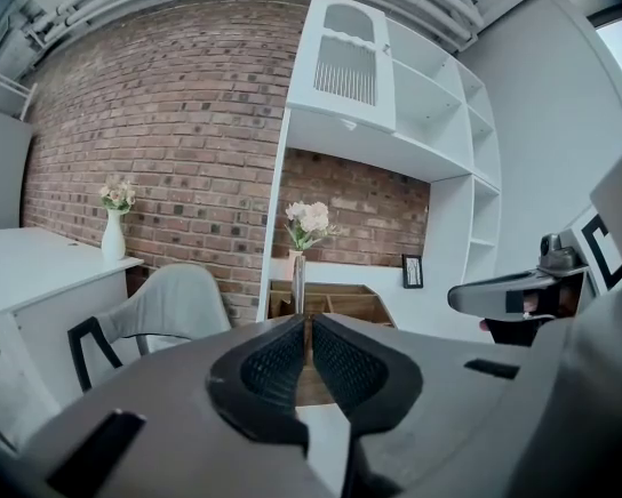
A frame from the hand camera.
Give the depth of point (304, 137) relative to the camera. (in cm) Roughly 48.9 centimetres.
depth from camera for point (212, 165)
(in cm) Maybe 59.0 centimetres.
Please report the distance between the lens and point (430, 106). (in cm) 52.9 centimetres from the camera.
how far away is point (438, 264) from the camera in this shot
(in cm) Estimated at 66.1 centimetres.
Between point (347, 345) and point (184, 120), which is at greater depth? Point (184, 120) is the farther one.
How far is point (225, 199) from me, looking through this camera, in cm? Close to 62.7 centimetres.
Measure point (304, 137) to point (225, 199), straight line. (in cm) 38.8 centimetres or so.
